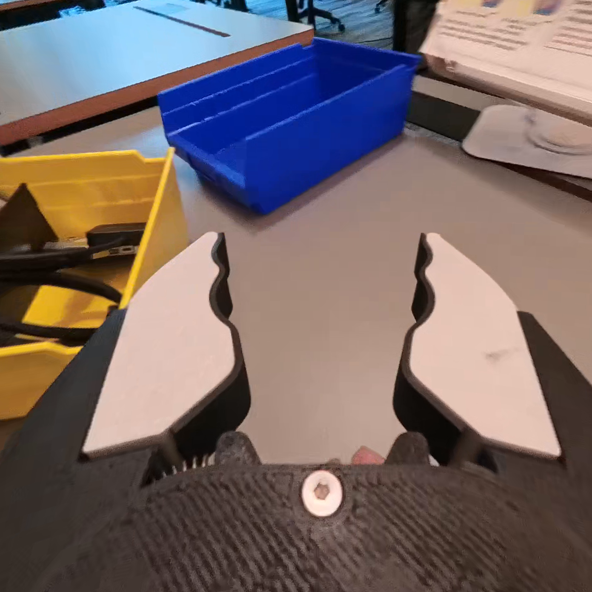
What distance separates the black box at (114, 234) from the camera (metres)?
0.330 m
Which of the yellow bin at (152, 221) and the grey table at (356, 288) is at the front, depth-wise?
The yellow bin
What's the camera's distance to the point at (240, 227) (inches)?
15.8 in
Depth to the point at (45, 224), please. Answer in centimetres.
36.3 cm
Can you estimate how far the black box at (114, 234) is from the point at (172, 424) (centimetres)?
31.1 cm
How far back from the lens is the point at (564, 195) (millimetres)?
347 mm
